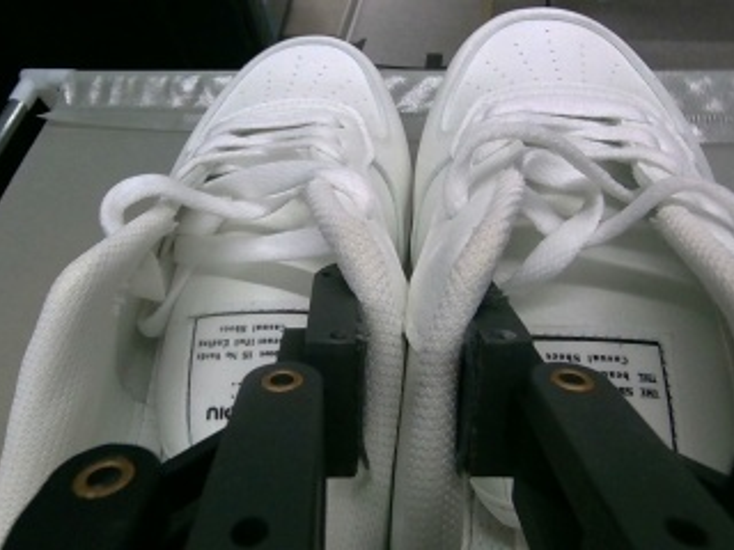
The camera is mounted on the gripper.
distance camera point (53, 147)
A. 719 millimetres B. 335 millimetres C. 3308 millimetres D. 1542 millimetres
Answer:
B
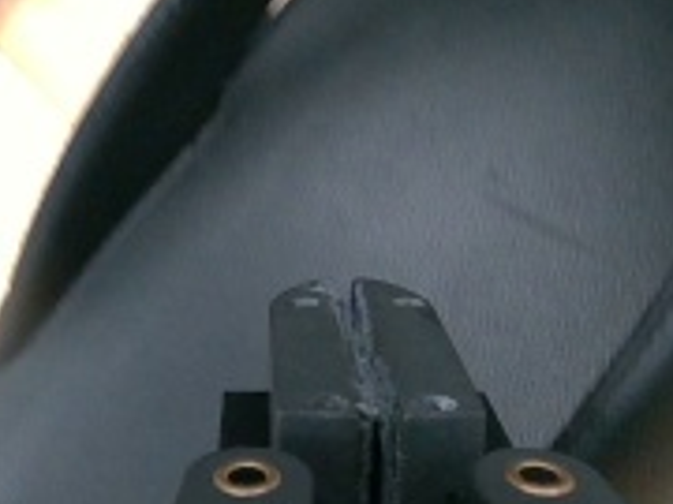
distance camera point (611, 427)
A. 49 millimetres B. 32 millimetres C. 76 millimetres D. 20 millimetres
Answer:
C
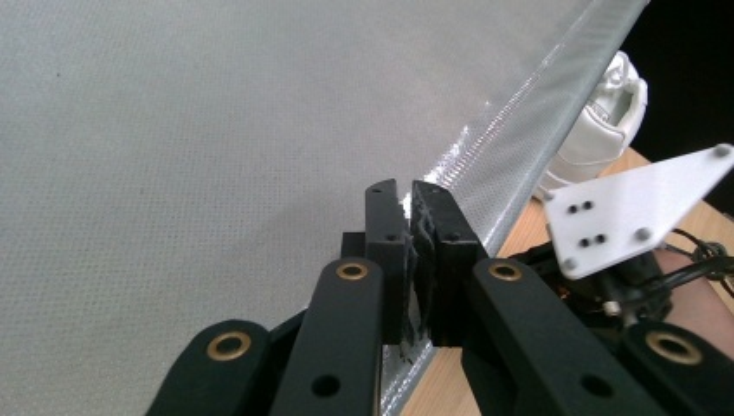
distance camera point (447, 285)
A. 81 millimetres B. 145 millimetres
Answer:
A
